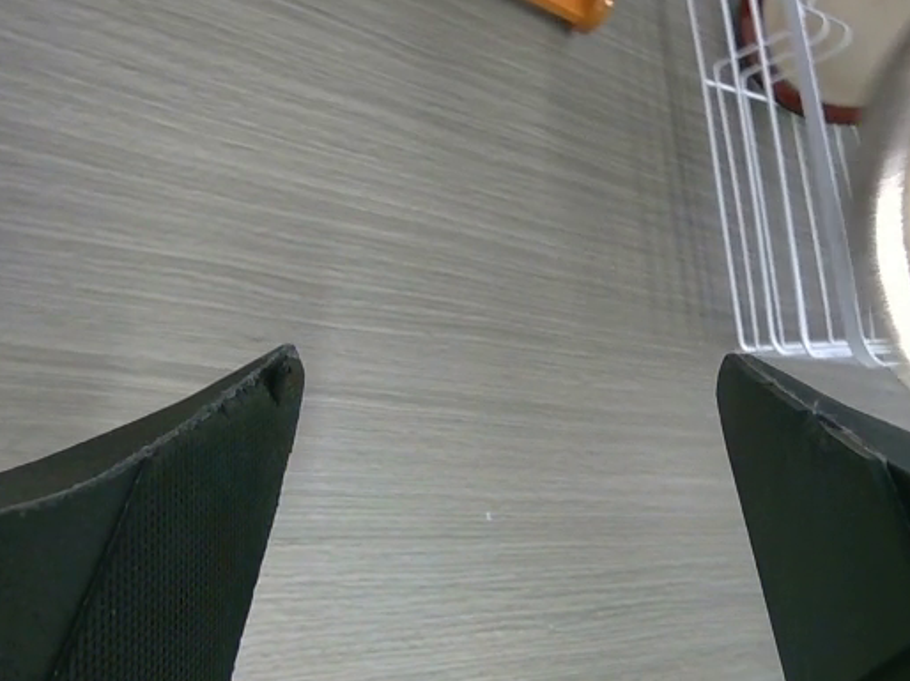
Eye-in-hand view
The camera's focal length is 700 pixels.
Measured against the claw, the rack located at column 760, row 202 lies right.
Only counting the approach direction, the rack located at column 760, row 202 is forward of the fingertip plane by 12 in.
